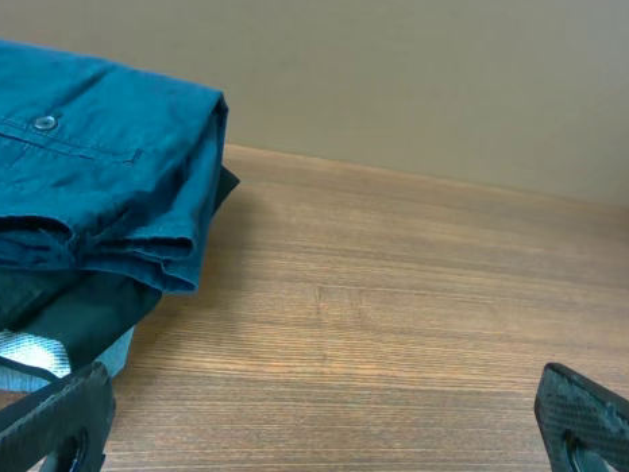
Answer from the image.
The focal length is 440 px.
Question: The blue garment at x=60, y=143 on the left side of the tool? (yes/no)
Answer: yes

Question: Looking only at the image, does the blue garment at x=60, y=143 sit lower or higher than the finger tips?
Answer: higher

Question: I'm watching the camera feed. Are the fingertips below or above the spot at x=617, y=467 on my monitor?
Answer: above

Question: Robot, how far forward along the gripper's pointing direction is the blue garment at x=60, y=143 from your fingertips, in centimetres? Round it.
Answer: 22 centimetres

